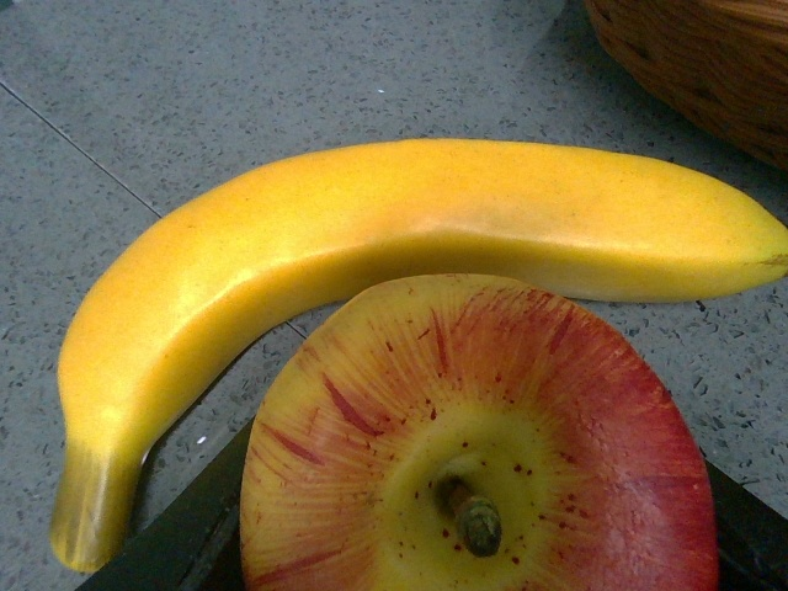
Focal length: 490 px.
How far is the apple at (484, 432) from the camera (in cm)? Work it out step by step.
Actual span ~ 5.7 cm
Edges: (251, 432), (690, 432)
Span in the image = 690 - 251 = 439 px
Distance = focal length * actual span / span in the image = 490 * 5.7 / 439 = 6.4 cm
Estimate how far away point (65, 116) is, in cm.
20.6
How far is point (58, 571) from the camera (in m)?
0.127
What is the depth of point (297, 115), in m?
0.188
